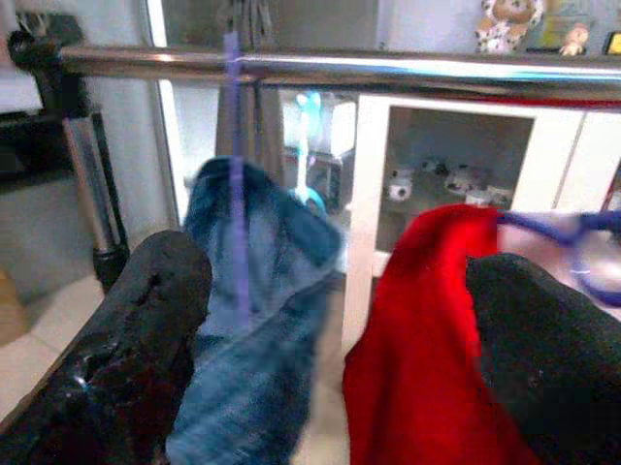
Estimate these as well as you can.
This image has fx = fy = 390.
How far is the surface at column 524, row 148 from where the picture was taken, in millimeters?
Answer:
711 mm
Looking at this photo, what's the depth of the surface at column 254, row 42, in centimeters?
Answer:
116.2 cm
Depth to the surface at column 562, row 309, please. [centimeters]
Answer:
7.3 cm
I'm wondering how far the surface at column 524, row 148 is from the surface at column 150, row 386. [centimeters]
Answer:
79.0 cm
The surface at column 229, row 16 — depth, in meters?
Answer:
1.227 m
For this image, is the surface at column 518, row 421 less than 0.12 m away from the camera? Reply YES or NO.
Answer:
YES
